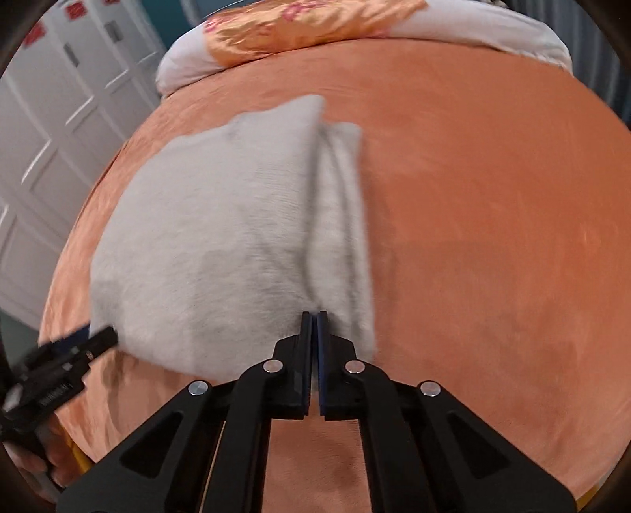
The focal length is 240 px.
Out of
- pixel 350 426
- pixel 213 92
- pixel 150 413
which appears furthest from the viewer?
pixel 213 92

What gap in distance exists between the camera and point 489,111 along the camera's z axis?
22.2 cm

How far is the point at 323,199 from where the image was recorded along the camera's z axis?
0.515 ft

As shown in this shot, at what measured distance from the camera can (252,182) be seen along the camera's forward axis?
0.521ft

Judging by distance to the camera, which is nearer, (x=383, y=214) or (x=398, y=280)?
(x=398, y=280)

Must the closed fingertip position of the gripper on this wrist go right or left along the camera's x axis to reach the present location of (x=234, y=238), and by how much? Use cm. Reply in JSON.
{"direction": "left", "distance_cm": 5.1}

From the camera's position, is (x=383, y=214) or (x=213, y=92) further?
(x=213, y=92)

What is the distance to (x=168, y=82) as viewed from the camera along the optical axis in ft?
2.19

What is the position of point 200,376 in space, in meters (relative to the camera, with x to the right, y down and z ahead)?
(-0.072, 0.075, 0.127)

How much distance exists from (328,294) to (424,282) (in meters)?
0.07

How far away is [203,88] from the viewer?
22.45 inches

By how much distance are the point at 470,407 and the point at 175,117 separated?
0.75 m

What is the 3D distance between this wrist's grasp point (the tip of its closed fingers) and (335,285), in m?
0.02

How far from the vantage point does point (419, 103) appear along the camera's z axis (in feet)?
0.83

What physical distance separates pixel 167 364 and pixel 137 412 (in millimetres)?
98

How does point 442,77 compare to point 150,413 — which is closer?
point 150,413

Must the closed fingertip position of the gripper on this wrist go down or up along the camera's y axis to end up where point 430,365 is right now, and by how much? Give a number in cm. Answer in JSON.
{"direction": "down", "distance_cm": 2.9}

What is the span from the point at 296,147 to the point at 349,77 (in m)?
0.30

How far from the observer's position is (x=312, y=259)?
140 mm

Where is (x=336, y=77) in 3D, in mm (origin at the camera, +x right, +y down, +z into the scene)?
(38, -317, 344)

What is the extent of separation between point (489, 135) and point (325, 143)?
19.8 cm

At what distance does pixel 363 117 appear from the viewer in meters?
0.26

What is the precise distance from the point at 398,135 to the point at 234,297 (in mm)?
224

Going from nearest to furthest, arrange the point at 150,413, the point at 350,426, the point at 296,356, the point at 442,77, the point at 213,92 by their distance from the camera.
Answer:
the point at 296,356, the point at 350,426, the point at 150,413, the point at 442,77, the point at 213,92

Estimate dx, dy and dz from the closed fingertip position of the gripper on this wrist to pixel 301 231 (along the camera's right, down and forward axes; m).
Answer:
(-0.009, -0.051, 0.012)

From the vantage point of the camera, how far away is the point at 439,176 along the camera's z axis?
0.19 m

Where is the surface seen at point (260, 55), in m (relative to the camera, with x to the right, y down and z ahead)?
(-0.189, -0.689, 0.603)
